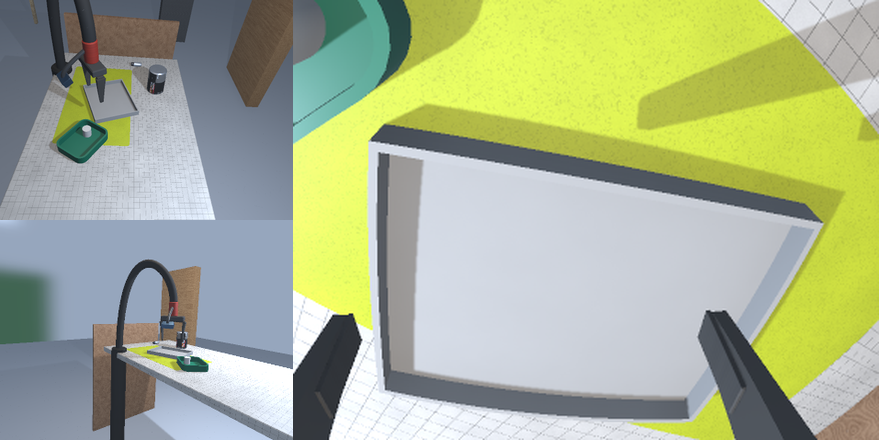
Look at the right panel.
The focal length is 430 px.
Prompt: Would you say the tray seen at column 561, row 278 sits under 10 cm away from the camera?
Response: no

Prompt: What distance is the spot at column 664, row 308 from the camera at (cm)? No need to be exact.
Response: Looks like 24 cm.

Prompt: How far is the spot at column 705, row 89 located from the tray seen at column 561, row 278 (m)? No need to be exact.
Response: About 0.11 m apart.

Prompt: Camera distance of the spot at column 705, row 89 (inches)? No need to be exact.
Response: About 7 in.

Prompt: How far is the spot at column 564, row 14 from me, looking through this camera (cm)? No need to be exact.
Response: Somewhere near 15 cm.

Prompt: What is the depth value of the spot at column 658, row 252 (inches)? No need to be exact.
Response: Its depth is about 8 in.

